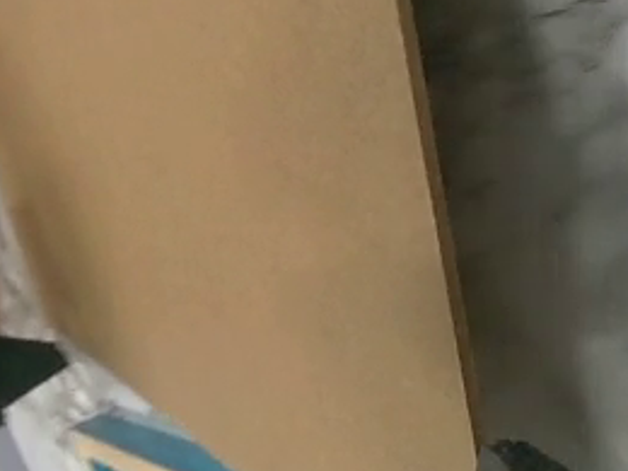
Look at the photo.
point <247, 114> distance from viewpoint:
20.8 centimeters
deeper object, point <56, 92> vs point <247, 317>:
point <56, 92>
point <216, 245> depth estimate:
25.3 centimeters
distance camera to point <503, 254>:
18.2 centimeters
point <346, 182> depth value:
18.0 centimeters
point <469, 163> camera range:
18.2 centimeters
